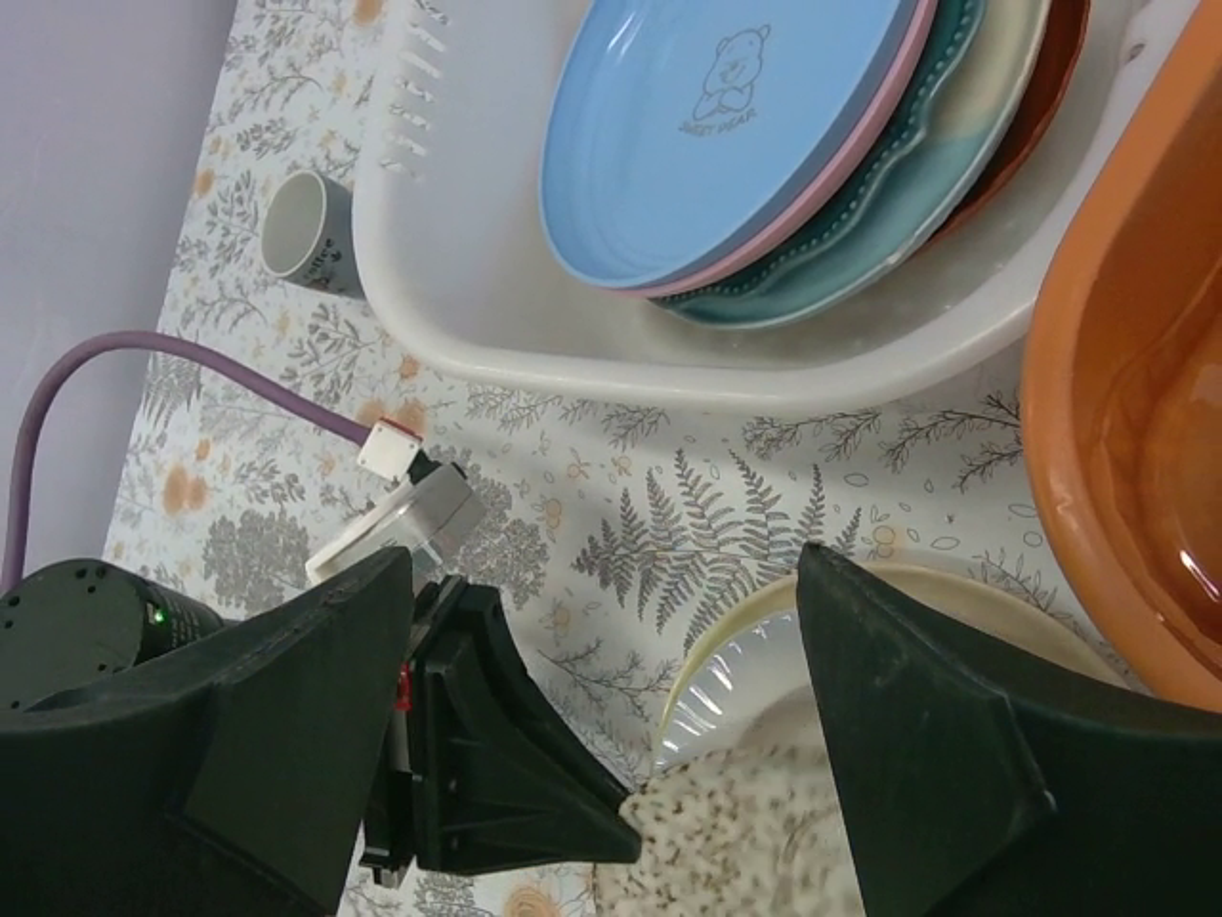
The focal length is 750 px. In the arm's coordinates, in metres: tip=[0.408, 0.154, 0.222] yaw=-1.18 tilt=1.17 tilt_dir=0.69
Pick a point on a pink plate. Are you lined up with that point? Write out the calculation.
Pink plate: pixel (846, 161)
Where the gripper would land if it went straight down: (887, 593)
Gap right in the picture ≈ 0.027 m, after correcting for the viewing angle (in raw pixels, the point is left of the landing spot)
Gap up in the picture ≈ 0.132 m
Picture right, in the arm's axes = (cos(yaw), sin(yaw)) = (cos(-1.18), sin(-1.18)) = (0.381, -0.925)
Picture up, in the arm's axes = (-sin(yaw), cos(yaw)) = (0.925, 0.381)
Move = gap right × picture right + gap up × picture up = 0.027 × (0.381, -0.925) + 0.132 × (0.925, 0.381) = (0.132, 0.025) m
Target = tip + move = (0.408, 0.154) + (0.132, 0.025) = (0.540, 0.179) m
Length of the move = √(0.132² + 0.025²) = 0.134 m
Lined up (within 0.02 m)? 0.134 ≥ 0.02, so no
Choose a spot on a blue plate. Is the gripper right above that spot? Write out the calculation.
Blue plate: pixel (697, 113)
Where the gripper would land if it went straight down: (887, 593)
Gap right in the picture ≈ -0.041 m
Gap up in the picture ≈ 0.195 m
Picture right, in the arm's axes = (cos(yaw), sin(yaw)) = (cos(-1.18), sin(-1.18)) = (0.381, -0.925)
Picture up, in the arm's axes = (-sin(yaw), cos(yaw)) = (0.925, 0.381)
Move = gap right × picture right + gap up × picture up = -0.041 × (0.381, -0.925) + 0.195 × (0.925, 0.381) = (0.165, 0.112) m
Target = tip + move = (0.408, 0.154) + (0.165, 0.112) = (0.573, 0.266) m
Length of the move = √(0.165² + 0.112²) = 0.199 m
Lined up (within 0.02 m)? 0.199 ≥ 0.02, so no
